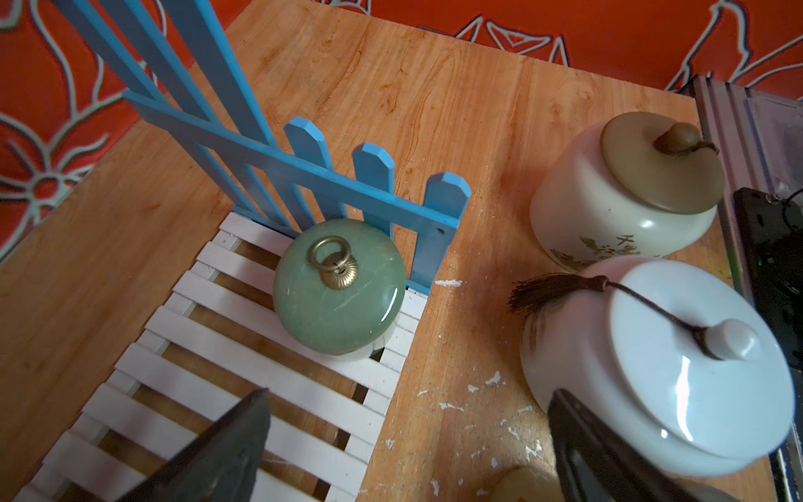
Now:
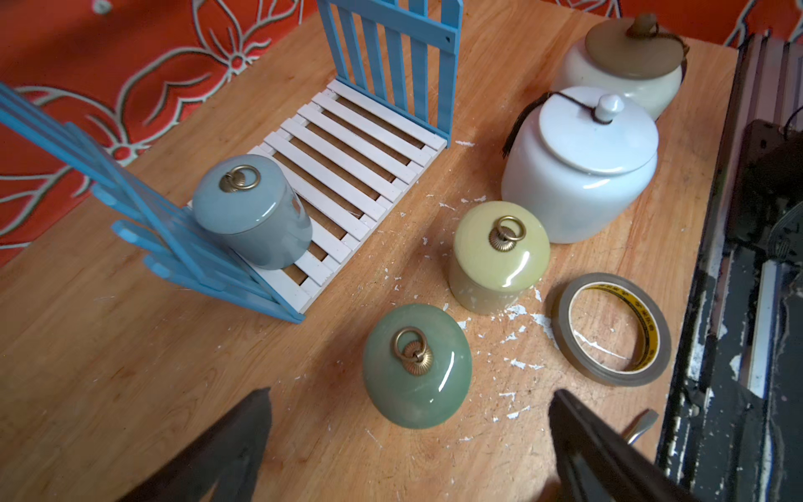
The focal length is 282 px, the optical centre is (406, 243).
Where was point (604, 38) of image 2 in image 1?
[628, 150]
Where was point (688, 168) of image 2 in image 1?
[705, 267]
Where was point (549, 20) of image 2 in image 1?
[501, 72]
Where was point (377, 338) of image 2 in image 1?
out of view
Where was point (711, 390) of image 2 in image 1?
out of view
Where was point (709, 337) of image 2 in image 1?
out of view
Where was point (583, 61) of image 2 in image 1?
[604, 184]
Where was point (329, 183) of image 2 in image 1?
hidden
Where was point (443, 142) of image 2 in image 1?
[423, 300]
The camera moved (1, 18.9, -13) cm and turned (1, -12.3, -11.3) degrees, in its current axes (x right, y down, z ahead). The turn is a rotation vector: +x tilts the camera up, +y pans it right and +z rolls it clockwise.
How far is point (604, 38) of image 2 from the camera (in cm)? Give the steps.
Match in image 1: (628, 150)
Lens distortion: small, but non-square pixels can throw off triangulation
Depth ≈ 31.3 cm
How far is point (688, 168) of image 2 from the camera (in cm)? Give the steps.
Match in image 1: (705, 267)
Lens distortion: small
Without the rotation = (705, 267) rotated by (-1, 12.3, 11.3) degrees = (860, 365)
Parallax in y = 365 - 168 = 197 px
Pixels from centre = 365 - 243 = 122 px
Depth = (focal length × move down - pixels from centre × move ahead) / parallax = (282 × 18.9 - 122 × (-13)) / 197 = (5329.8 - (-1586)) / 197 = 6915.8 / 197 = 35.1 cm
